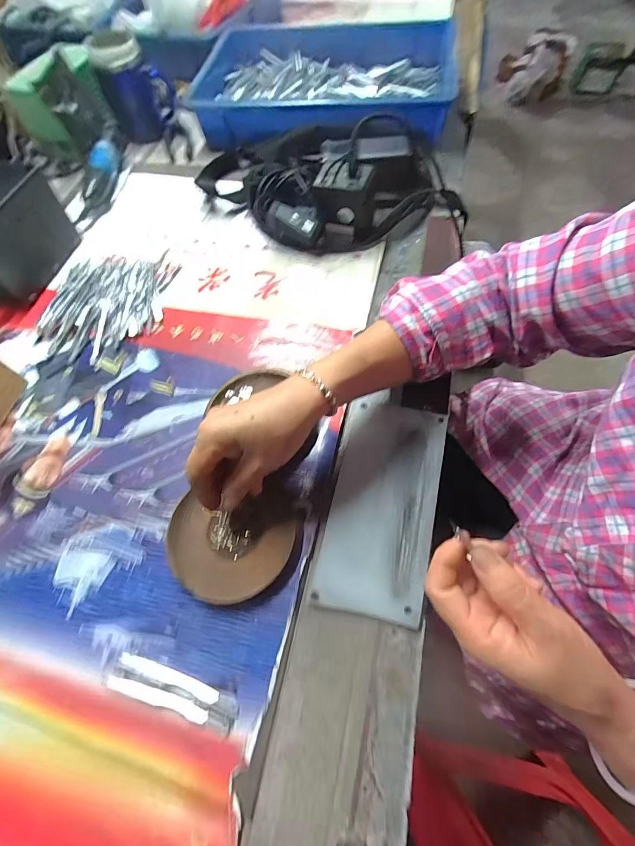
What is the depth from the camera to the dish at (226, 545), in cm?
32.9
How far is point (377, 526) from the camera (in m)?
0.334
